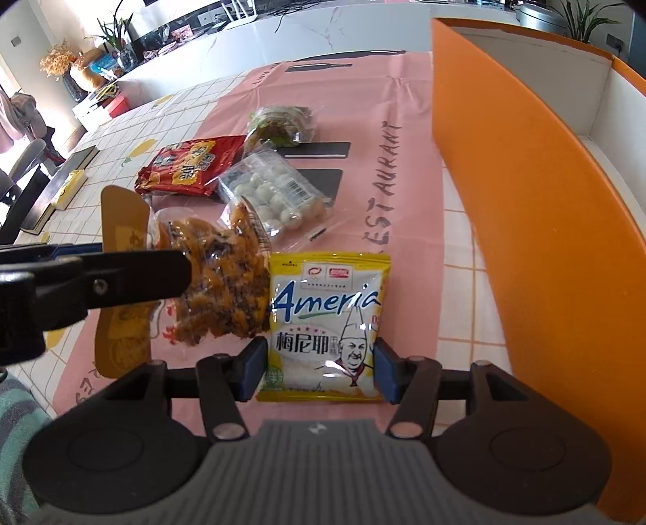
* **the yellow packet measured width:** 2 inches
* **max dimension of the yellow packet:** 3 inches
